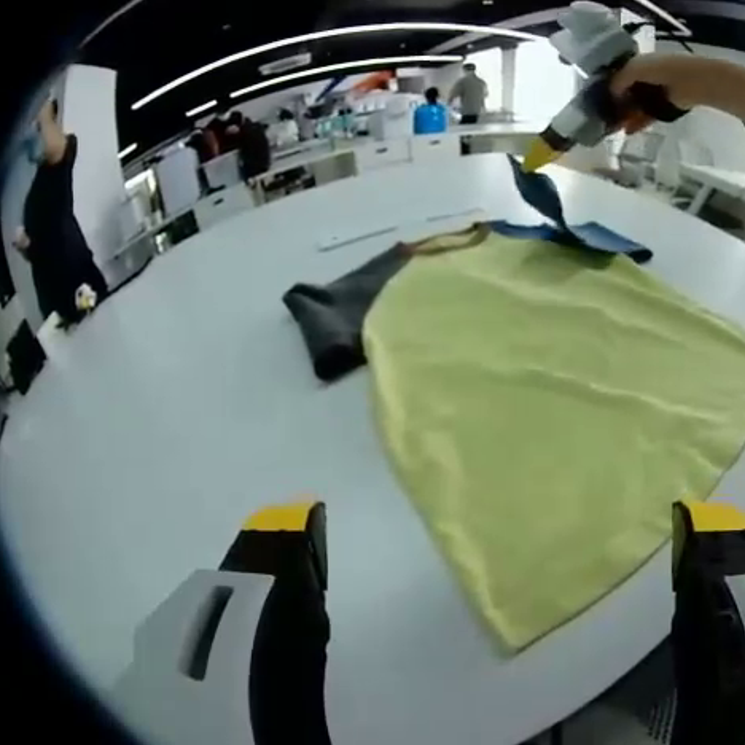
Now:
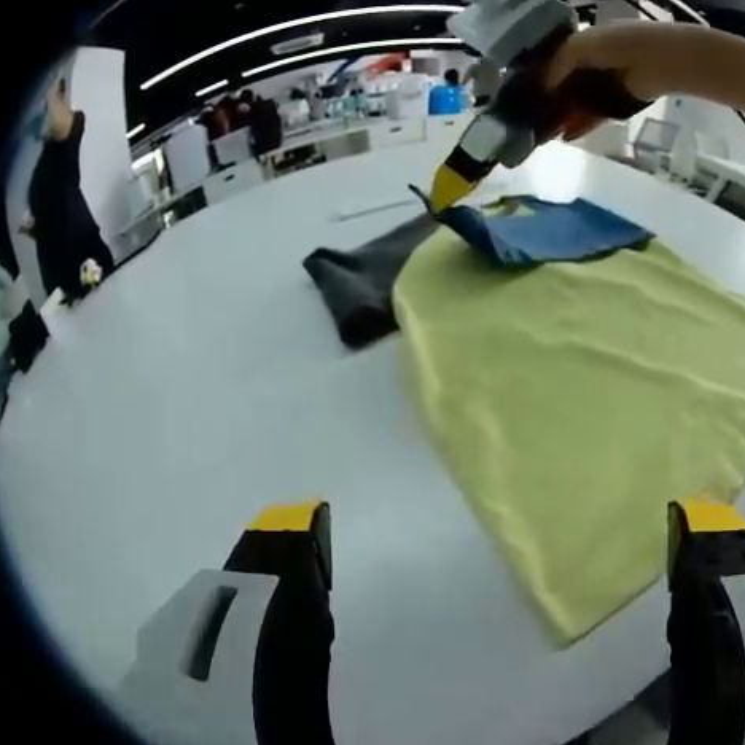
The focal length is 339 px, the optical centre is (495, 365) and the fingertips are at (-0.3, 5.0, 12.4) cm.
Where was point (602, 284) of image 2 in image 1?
[566, 309]
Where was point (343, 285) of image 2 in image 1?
[316, 320]
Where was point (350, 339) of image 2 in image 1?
[323, 373]
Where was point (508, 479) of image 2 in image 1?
[461, 505]
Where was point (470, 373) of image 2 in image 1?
[432, 404]
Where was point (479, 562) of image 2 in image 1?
[433, 580]
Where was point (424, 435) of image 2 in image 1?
[386, 464]
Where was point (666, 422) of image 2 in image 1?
[621, 447]
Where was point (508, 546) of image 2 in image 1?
[459, 567]
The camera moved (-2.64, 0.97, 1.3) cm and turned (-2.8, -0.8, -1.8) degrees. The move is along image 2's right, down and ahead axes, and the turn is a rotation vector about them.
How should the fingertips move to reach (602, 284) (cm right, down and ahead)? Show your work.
Same point in image 1: (566, 309)
Lens distortion: too large to triangulate
Depth ≈ 30.5 cm
Right of the camera ≈ 10.2 cm
Down from the camera ≈ -7.7 cm
From the fingertips = (right, down, depth) − fingertips = (10.2, -7.7, 30.5) − (-0.3, 5.0, 12.4) = (10.5, -12.7, 18.1) cm
Between the fingers? no
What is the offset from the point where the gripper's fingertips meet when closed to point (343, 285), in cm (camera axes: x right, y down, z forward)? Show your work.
Same point in image 1: (316, 320)
Lens distortion: too large to triangulate
Depth ≈ 27.3 cm
Right of the camera ≈ -13.5 cm
Down from the camera ≈ -7.1 cm
From the fingertips = (right, down, depth) − fingertips = (-13.5, -7.1, 27.3) − (-0.3, 5.0, 12.4) = (-13.2, -12.1, 14.9) cm
Between the fingers? no
